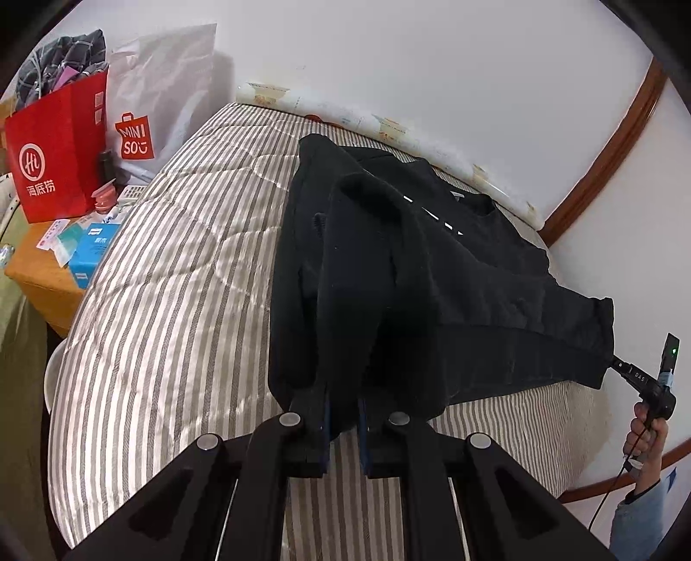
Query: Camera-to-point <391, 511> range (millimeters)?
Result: 130 mm
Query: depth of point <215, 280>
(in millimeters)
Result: 181 mm
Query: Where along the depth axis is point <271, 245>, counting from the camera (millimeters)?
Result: 218 mm
